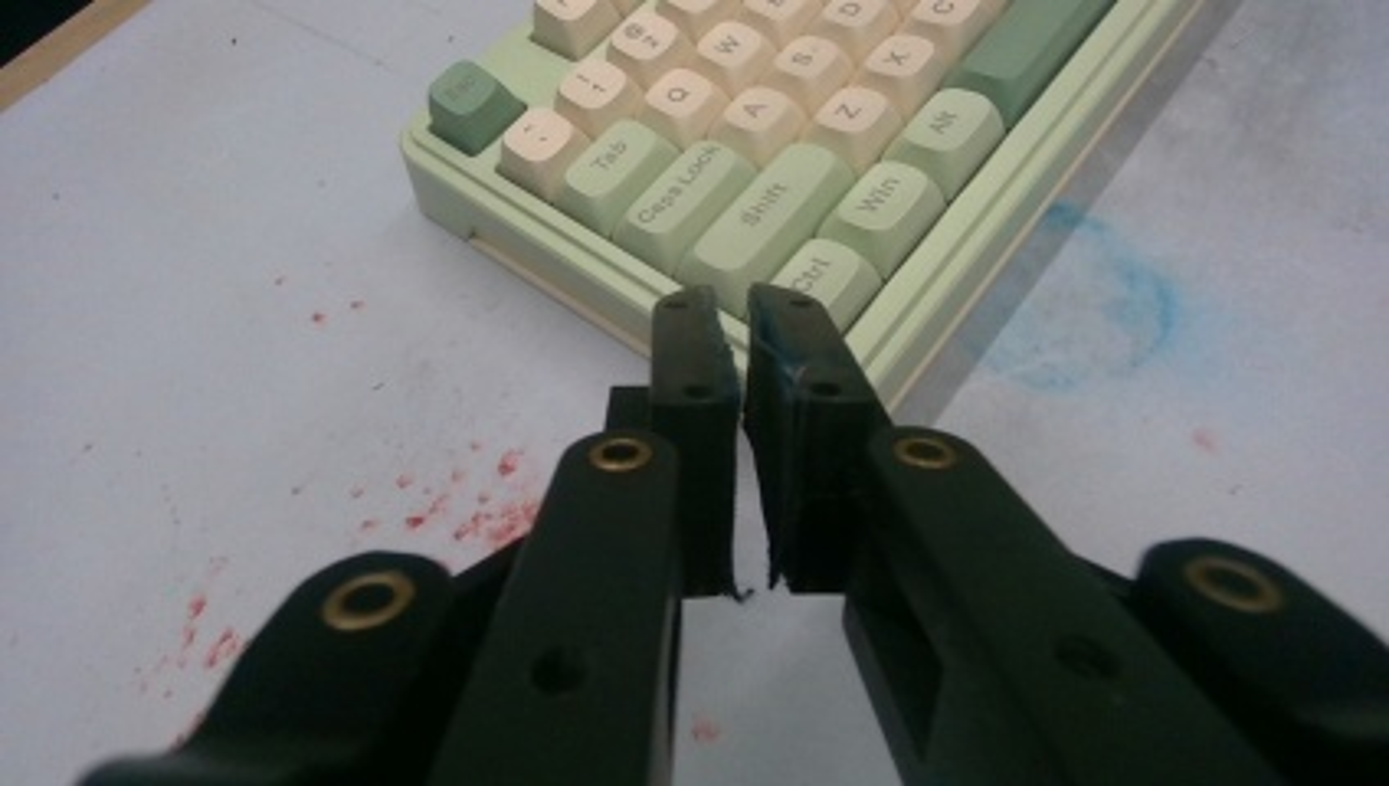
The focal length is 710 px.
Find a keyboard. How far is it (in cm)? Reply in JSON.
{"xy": [827, 149], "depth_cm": 14.9}
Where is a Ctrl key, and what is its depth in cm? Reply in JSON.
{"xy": [476, 106], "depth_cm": 17.1}
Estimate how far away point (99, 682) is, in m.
0.160
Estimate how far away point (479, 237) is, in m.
0.195
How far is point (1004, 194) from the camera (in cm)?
14.7
